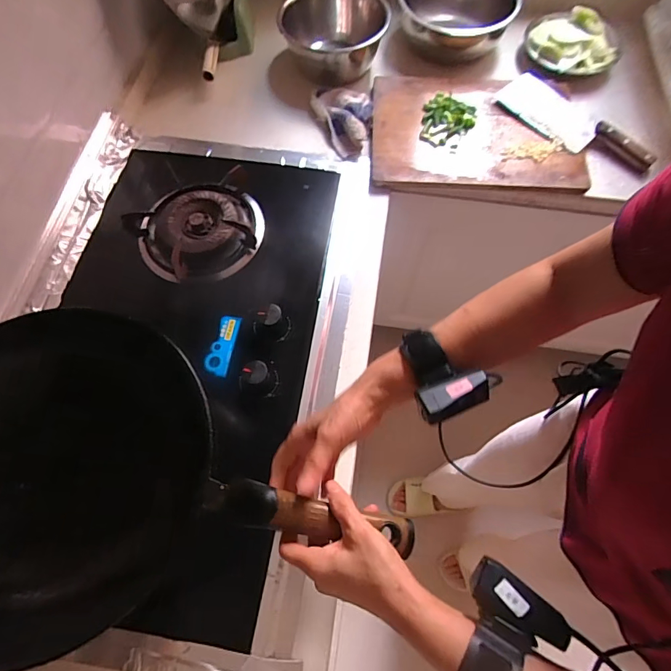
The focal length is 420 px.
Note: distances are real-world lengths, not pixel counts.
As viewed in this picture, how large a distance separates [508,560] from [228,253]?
2.891 ft

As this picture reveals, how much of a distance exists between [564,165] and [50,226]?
2.921 feet

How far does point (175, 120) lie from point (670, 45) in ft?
3.269

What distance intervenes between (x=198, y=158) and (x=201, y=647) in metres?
0.776

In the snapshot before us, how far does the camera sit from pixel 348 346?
25.29 inches

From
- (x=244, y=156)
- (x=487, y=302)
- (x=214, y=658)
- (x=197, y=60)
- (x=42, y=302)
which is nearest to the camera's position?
(x=487, y=302)

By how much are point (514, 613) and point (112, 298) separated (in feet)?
2.259

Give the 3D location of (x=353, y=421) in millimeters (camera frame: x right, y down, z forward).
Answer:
(16, 83, 400)

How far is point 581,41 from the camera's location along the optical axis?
860 mm

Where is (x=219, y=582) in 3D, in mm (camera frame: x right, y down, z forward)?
(-148, 315, 522)

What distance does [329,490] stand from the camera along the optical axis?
0.380 meters

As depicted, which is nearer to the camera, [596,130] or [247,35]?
[596,130]

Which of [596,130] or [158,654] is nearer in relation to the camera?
[158,654]

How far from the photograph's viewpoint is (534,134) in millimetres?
798

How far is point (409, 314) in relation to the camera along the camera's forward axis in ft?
4.285

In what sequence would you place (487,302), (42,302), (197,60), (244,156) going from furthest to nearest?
(197,60) > (244,156) > (42,302) > (487,302)

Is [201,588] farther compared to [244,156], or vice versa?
[244,156]

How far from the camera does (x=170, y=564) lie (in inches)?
20.40

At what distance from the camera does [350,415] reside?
1.318 ft

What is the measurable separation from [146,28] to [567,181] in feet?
2.827

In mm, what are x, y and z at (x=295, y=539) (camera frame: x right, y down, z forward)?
(-37, 187, 377)

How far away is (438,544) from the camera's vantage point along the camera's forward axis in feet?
3.880

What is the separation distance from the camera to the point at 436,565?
45.97 inches
